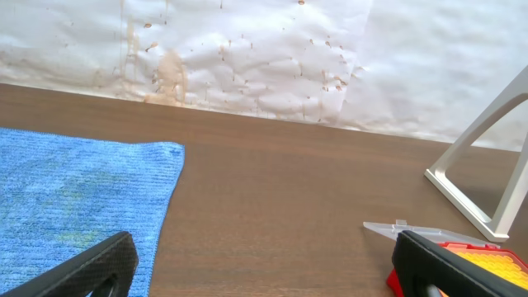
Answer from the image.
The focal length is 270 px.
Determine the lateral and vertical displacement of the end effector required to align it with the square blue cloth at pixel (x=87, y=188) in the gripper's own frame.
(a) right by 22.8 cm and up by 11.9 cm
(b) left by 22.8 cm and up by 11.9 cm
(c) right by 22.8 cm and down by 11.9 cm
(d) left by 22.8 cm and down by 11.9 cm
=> d
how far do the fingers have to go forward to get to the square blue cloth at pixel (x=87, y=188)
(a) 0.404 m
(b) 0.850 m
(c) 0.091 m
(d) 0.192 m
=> d
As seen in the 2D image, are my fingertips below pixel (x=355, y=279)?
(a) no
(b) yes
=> a
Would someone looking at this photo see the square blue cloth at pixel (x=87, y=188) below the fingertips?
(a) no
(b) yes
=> a
